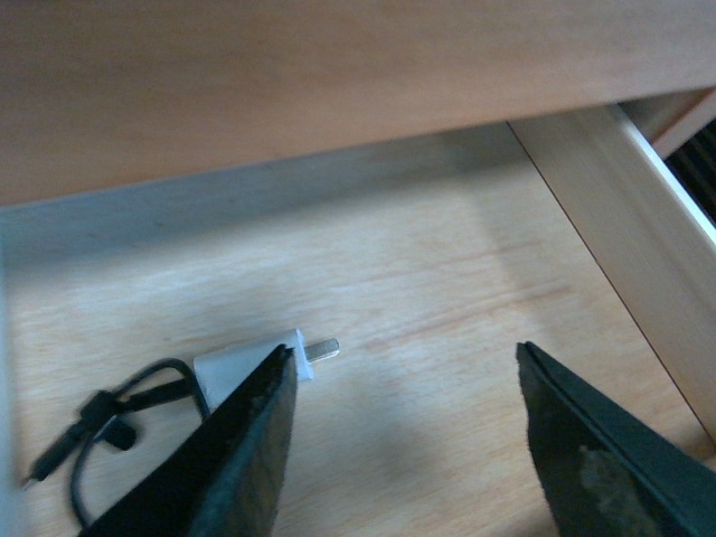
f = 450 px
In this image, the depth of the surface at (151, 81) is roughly 10 cm.
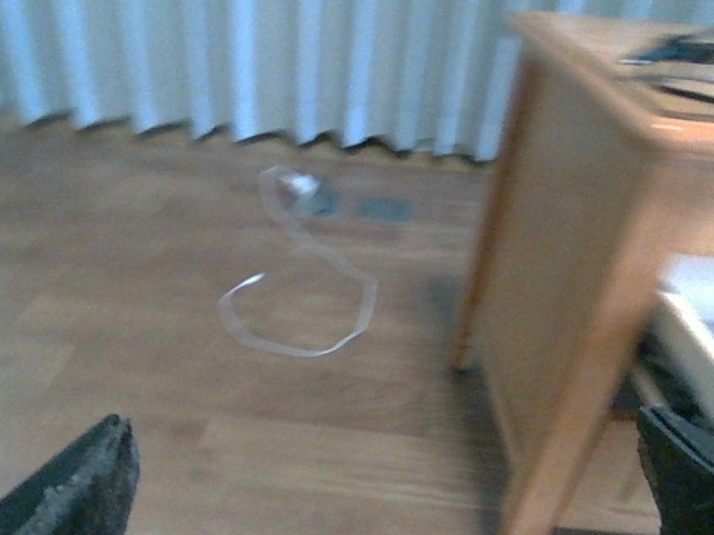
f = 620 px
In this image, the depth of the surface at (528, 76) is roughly 69 cm.
